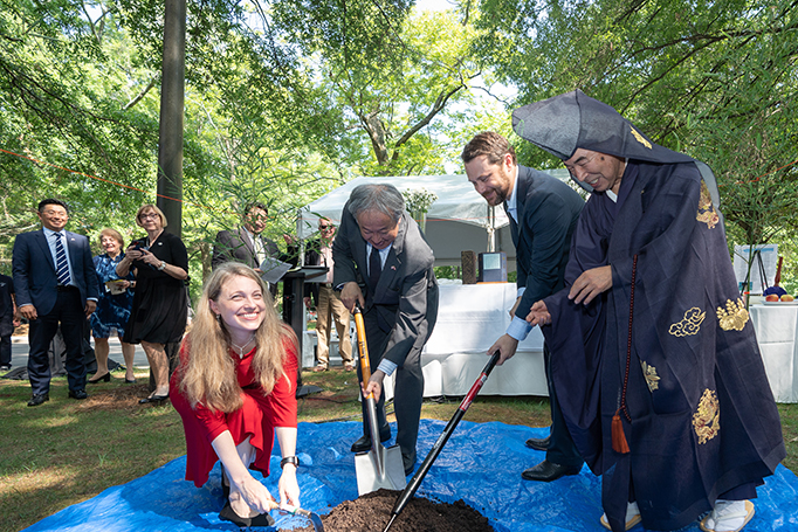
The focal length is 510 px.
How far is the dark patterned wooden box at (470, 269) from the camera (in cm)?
508.2
